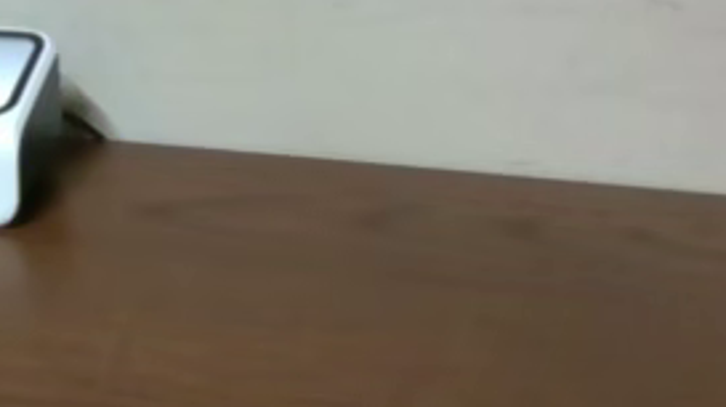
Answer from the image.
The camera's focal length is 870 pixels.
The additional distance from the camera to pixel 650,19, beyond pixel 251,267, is 9.7 cm.
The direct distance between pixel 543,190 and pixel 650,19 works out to 11.8 cm.
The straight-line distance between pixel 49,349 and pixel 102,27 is 26.3 cm.
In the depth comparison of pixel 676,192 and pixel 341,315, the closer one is pixel 341,315.
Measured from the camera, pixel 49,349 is 38.0 cm away.
